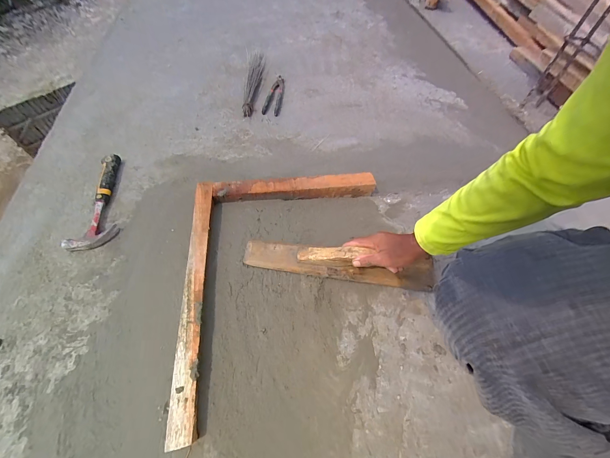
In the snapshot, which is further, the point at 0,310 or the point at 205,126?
the point at 205,126

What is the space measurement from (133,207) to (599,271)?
2.660 feet

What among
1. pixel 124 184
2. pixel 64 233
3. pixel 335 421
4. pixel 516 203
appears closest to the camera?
pixel 516 203

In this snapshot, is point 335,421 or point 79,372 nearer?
point 335,421

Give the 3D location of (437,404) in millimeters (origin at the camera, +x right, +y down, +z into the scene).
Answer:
(224, 295, 454)

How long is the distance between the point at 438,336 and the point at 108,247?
727 millimetres

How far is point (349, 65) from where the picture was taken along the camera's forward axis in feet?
3.51

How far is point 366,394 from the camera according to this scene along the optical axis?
453 mm

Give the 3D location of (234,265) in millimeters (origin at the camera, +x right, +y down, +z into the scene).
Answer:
(-147, 75, 564)

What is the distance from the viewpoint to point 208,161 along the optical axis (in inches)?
30.43

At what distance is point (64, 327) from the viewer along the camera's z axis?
1.700 ft

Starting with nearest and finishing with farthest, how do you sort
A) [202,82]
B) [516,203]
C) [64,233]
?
[516,203], [64,233], [202,82]

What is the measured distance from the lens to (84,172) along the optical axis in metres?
0.74

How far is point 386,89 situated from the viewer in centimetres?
101.5

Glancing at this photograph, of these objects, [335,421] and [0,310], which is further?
[0,310]

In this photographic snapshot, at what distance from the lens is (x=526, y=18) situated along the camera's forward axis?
1.22 metres

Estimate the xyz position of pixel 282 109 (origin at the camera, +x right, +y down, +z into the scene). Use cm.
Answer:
(-7.5, -40.8, 91.7)

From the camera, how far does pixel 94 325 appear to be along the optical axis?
0.52 metres

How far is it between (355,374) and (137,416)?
370 mm

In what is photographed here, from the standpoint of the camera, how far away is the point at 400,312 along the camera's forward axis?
53.5cm

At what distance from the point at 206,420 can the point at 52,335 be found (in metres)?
0.35

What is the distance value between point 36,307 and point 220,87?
0.85m

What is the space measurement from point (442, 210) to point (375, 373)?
0.30m
